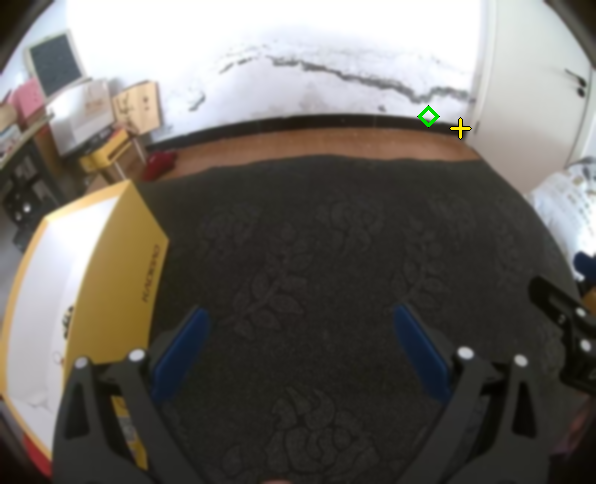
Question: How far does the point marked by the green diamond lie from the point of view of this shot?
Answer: 128.8 centimeters

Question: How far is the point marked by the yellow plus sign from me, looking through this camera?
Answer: 131.5 centimeters

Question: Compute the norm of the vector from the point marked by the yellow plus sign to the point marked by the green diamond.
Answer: 34.0 centimeters

